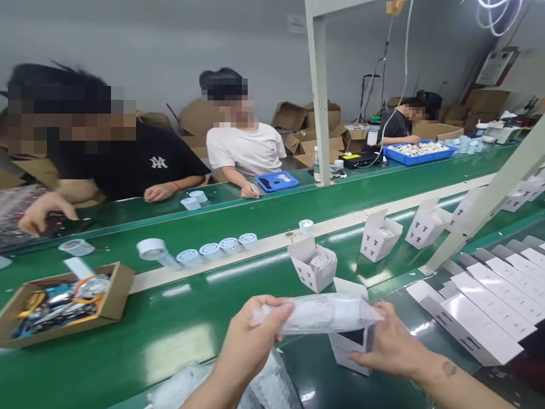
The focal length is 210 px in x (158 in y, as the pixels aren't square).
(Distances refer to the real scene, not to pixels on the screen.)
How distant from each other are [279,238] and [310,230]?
0.120m

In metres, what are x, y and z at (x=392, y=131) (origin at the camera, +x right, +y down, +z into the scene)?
(0.839, -0.703, 1.371)

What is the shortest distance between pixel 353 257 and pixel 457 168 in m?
1.272

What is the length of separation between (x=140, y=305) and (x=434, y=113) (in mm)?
2040

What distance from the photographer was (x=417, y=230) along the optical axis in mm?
583

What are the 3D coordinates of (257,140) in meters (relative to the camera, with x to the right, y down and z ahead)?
(-0.065, -0.455, 1.260)

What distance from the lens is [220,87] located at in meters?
1.100

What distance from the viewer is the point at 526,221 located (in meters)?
0.609

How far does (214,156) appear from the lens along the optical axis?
1299mm

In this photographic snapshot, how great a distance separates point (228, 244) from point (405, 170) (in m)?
1.223

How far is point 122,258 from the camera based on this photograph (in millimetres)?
902

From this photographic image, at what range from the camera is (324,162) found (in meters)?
0.989

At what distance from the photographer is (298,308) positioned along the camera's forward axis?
0.301 m

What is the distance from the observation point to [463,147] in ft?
4.115

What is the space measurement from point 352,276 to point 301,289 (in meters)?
0.206

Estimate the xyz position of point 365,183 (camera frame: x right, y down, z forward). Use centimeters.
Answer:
(66.8, -21.1, 142.4)

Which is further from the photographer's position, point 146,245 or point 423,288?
point 146,245

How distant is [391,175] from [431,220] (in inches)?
35.24

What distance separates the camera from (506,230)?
0.589 m
